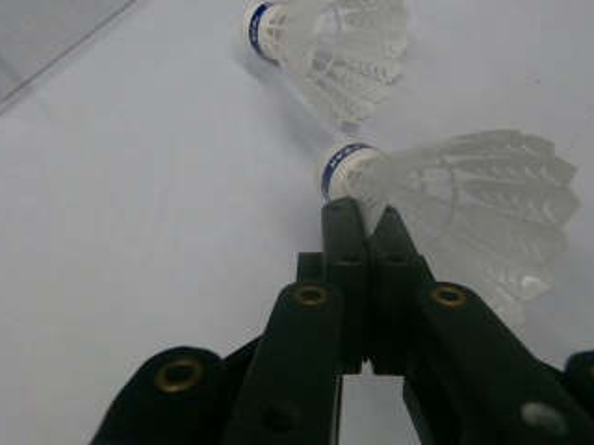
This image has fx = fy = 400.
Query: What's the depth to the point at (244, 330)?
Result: Somewhere near 16.7 cm.
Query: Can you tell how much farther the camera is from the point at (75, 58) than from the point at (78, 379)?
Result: by 6.7 cm
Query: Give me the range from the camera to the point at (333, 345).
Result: It's roughly 6.1 cm from the lens.
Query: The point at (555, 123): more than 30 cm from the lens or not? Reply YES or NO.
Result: NO
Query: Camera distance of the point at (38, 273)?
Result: Its depth is about 19.4 cm.
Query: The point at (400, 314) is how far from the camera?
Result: It's about 7.9 cm away.
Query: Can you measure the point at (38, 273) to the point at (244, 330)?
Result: About 10.4 cm apart.
